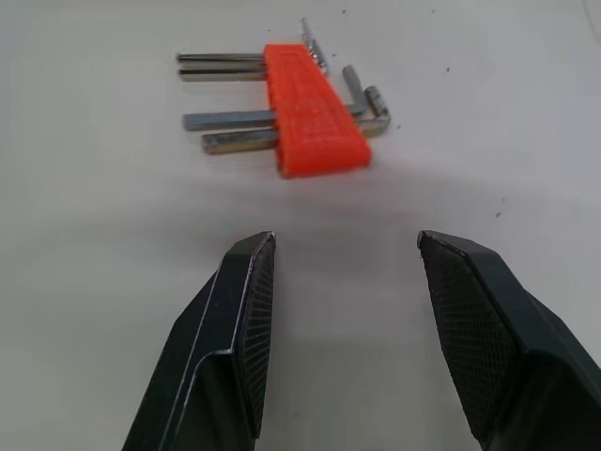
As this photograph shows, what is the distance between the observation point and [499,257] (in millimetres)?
73

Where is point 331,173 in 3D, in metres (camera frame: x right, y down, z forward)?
(0.011, -0.016, 0.117)

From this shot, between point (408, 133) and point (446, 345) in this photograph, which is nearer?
point (446, 345)

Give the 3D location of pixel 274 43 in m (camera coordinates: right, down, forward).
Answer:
(-0.008, -0.065, 0.132)

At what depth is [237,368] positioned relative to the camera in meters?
0.061

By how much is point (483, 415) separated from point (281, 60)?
0.110 m

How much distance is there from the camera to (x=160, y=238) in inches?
3.82

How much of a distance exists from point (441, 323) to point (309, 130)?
2.52 inches

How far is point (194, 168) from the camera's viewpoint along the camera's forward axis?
10.7cm

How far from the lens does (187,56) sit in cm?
11.7

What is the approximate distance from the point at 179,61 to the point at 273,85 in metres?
0.031

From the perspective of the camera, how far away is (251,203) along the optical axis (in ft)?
0.353

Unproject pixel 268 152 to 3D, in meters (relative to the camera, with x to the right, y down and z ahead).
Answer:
(-0.009, -0.022, 0.115)

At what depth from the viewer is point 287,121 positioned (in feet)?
0.359

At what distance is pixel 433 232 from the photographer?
0.104 meters

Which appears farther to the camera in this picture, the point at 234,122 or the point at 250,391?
the point at 234,122

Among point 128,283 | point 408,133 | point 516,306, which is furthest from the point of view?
point 408,133

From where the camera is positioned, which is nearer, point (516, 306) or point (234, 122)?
point (516, 306)

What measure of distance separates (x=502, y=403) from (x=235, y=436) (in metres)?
0.046

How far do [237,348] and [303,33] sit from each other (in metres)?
0.119

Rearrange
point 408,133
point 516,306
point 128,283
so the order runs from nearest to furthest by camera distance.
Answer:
1. point 516,306
2. point 128,283
3. point 408,133

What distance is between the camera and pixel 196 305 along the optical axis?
0.067 meters
